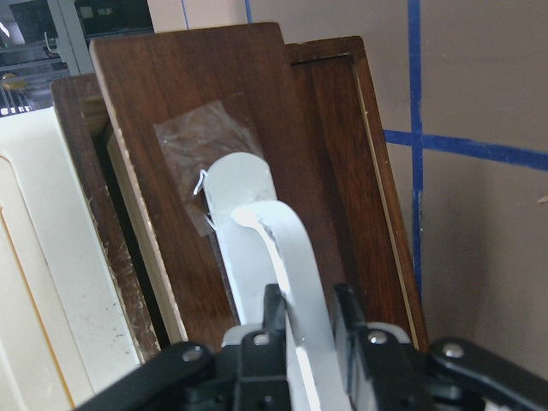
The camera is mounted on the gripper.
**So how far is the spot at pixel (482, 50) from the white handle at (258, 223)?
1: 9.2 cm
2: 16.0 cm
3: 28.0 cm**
2

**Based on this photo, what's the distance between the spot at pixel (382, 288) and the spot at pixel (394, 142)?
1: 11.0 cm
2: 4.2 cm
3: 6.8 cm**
1

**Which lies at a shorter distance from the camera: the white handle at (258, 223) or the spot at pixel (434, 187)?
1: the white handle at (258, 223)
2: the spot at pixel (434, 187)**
1

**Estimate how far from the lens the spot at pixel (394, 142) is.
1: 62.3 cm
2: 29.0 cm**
2

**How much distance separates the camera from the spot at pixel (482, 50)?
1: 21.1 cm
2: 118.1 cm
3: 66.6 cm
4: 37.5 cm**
1

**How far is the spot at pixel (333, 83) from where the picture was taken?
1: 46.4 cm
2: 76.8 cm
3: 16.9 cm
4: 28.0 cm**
4

